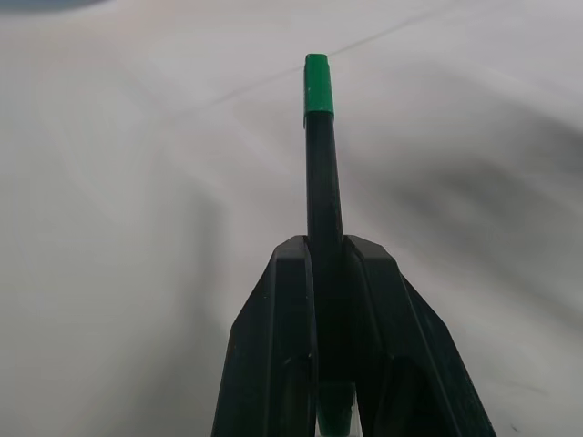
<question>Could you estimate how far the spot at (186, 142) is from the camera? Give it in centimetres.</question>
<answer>Around 22.3 centimetres.</answer>
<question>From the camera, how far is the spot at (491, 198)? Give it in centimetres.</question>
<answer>Around 20.0 centimetres.</answer>
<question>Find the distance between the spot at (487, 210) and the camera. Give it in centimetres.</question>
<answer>Around 19.3 centimetres.</answer>
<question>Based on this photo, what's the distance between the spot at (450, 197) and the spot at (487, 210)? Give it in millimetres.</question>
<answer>Around 20 millimetres.</answer>
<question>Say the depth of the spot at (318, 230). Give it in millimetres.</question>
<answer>Around 91 millimetres.</answer>
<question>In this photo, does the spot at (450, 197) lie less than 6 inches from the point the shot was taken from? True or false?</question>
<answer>False.</answer>
